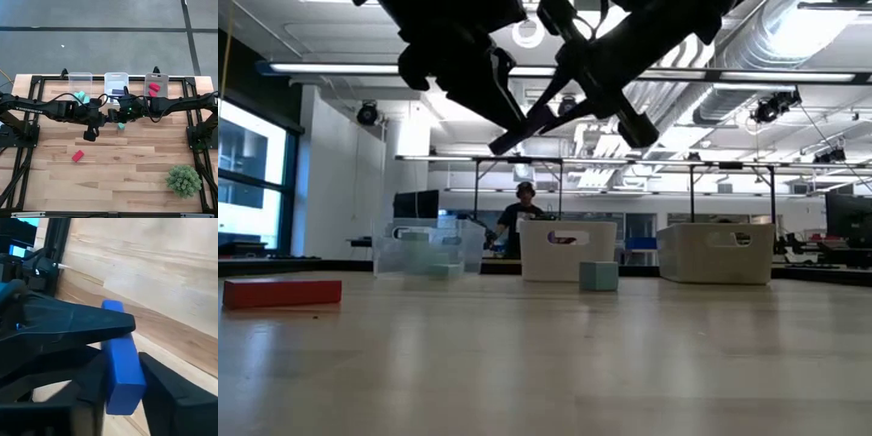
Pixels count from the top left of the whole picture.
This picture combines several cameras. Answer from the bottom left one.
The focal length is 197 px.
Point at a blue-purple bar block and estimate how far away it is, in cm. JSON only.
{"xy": [122, 366], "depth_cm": 9.2}
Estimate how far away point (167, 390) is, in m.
0.065
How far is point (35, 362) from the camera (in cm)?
12.1
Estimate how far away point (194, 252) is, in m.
0.249
